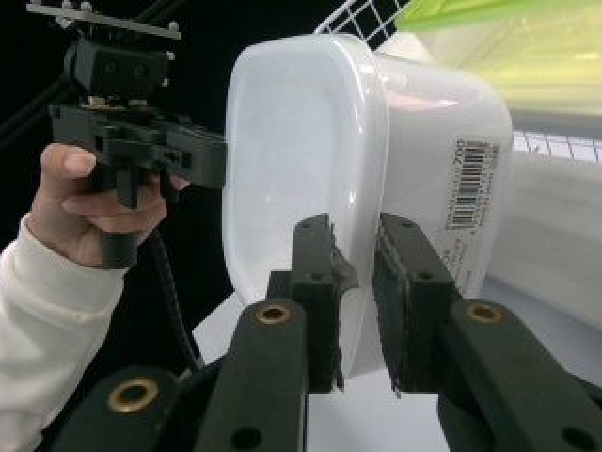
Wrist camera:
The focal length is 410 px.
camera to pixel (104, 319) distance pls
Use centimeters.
About 34.8 cm
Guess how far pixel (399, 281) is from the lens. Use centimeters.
About 8.0 cm
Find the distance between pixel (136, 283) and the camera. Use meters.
About 1.270 m
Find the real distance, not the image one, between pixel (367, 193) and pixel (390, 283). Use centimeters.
About 2.4 cm
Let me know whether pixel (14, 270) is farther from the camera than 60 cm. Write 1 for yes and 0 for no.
0
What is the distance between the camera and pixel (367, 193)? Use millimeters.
About 99 mm
